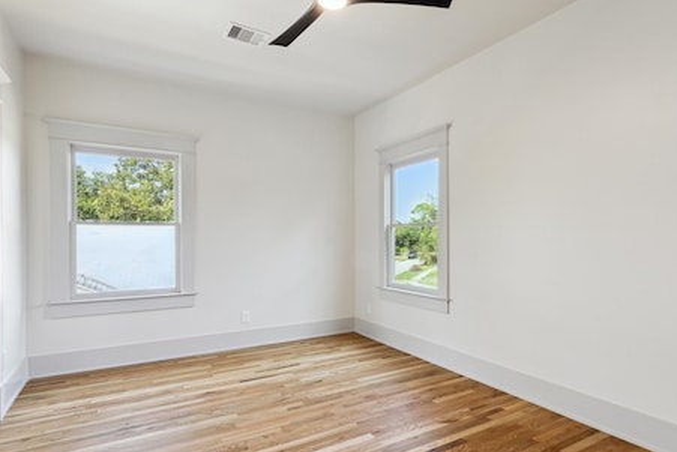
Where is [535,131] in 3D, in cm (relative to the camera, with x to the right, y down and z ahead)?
(147, -70, 301)

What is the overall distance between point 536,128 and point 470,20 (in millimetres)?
906

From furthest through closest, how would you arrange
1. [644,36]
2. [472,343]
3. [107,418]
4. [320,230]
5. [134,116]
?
[320,230]
[134,116]
[472,343]
[107,418]
[644,36]

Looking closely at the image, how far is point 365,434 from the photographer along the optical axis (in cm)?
254

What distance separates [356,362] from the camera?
3981 mm

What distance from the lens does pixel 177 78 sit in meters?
4.23

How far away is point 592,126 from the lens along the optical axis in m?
2.62

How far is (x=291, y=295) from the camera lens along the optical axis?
4919mm

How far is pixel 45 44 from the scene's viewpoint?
362cm

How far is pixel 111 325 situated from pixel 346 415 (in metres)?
2.53

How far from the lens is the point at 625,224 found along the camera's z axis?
2415mm

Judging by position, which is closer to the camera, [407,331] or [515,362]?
[515,362]

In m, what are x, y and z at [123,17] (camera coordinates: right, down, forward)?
(-1.48, -1.45, 3.13)

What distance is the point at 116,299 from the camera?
410 centimetres

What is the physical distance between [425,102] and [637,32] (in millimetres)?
1961

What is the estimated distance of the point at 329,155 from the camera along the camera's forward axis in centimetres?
520

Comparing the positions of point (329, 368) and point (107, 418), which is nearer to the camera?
point (107, 418)

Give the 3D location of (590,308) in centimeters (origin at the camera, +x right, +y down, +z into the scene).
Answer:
(166, 54, 259)

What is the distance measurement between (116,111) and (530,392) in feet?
14.3

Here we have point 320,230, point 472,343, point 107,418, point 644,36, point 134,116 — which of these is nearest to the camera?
point 644,36

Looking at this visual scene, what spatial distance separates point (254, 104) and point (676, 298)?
4.21 metres

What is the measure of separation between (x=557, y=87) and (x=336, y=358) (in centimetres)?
305

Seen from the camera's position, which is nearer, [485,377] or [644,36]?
[644,36]
